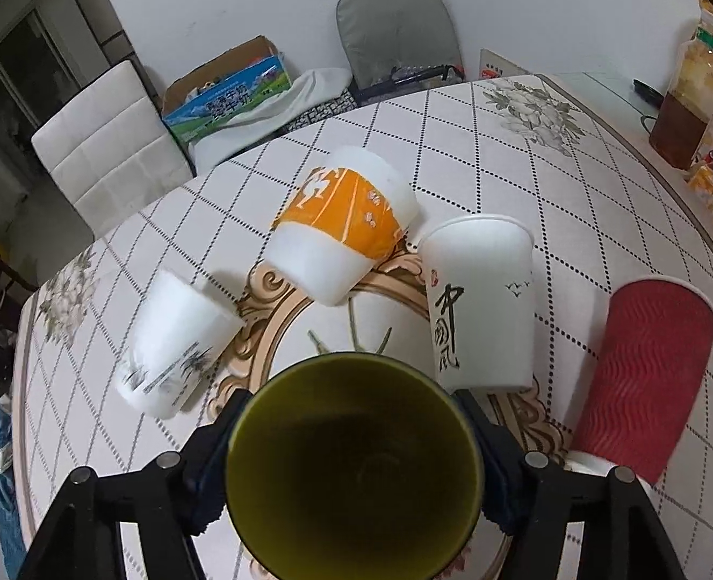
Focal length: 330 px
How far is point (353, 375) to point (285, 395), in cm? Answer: ~2.2 cm
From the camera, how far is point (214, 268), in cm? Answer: ~26.7 cm
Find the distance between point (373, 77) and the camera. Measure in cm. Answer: ~90.3 cm
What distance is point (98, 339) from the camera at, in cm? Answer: ~25.2 cm
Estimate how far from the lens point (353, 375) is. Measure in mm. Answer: ~100 mm
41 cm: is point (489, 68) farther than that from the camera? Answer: yes
